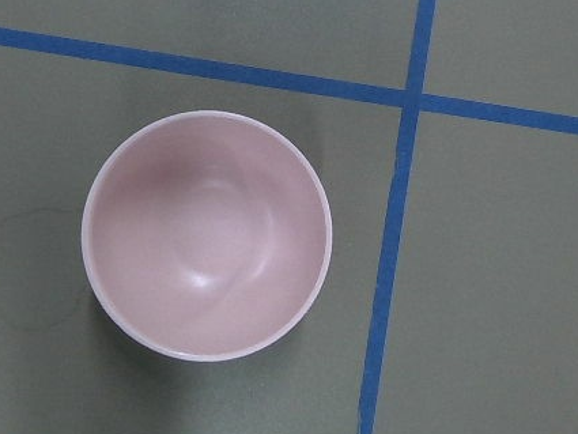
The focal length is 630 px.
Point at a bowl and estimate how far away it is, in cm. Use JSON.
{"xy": [206, 237], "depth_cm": 36.2}
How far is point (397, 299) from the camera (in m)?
0.367
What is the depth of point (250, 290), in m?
0.350
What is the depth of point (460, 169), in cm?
36.8
